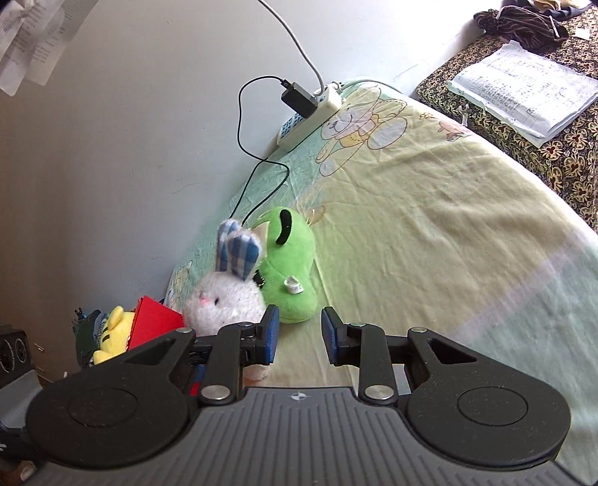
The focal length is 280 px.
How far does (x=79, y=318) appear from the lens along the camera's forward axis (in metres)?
0.93

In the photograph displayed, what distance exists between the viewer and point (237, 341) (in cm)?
8.3

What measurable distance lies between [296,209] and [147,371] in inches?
14.57

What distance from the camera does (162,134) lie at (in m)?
0.59

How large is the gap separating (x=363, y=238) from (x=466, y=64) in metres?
0.57

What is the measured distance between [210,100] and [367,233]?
1.666 feet

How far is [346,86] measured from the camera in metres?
0.51

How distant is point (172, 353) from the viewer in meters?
0.07

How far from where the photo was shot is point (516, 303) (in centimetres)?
13.4

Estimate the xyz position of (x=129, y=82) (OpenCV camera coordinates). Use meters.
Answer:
(-0.404, -0.381, 0.489)

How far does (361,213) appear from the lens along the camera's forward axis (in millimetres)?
300

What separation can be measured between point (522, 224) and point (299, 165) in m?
0.41

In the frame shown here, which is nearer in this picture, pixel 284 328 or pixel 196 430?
pixel 196 430

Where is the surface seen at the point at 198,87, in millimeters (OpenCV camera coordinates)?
(-232, -355, 536)

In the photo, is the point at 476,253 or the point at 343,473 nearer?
the point at 343,473

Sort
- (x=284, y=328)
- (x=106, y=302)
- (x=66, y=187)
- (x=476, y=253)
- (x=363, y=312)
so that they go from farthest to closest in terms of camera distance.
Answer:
1. (x=106, y=302)
2. (x=66, y=187)
3. (x=284, y=328)
4. (x=363, y=312)
5. (x=476, y=253)

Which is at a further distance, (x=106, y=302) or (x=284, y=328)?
(x=106, y=302)

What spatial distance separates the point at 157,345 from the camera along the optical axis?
0.08 metres

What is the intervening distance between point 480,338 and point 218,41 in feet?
2.20

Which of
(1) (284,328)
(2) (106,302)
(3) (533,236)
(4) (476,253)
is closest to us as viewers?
(3) (533,236)

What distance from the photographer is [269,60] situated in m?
0.52

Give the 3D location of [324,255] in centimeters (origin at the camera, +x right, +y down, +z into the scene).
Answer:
(2.8, 1.4, 31.0)

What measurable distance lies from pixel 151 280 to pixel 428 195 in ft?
3.03
